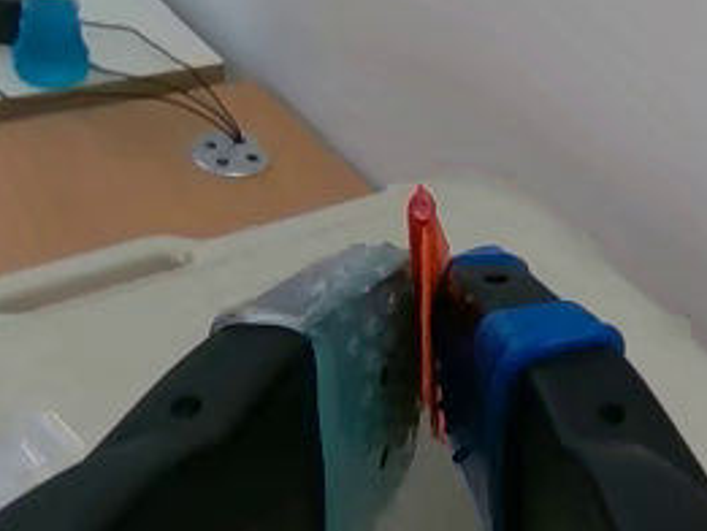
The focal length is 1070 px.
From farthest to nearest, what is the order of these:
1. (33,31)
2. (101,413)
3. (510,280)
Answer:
(33,31)
(101,413)
(510,280)

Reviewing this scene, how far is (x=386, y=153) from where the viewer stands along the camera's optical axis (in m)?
1.028

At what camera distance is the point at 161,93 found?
1.128m

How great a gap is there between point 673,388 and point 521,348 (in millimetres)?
491

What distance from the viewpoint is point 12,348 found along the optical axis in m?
0.520

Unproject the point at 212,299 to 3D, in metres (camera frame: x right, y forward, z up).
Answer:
(-0.070, 0.567, -0.017)

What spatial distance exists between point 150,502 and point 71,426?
427mm

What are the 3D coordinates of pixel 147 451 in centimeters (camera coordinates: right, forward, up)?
(-1.5, 8.5, -1.4)

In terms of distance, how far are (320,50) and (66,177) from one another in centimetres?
26.9

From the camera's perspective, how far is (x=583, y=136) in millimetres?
813

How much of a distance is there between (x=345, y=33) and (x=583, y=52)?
0.998 feet

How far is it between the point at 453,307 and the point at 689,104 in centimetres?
65.1

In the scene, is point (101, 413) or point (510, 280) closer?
point (510, 280)

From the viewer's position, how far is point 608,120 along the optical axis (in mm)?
786

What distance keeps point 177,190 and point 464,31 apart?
0.303 meters

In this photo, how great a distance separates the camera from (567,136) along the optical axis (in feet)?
2.713

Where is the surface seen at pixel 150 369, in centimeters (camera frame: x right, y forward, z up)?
(-9.4, 52.3, -4.9)

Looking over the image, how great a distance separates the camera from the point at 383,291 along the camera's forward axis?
119 mm

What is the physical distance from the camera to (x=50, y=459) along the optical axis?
1.237 ft

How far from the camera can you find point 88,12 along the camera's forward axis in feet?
3.987

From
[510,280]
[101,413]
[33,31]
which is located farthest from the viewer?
[33,31]

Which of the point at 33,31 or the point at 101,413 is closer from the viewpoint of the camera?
the point at 101,413
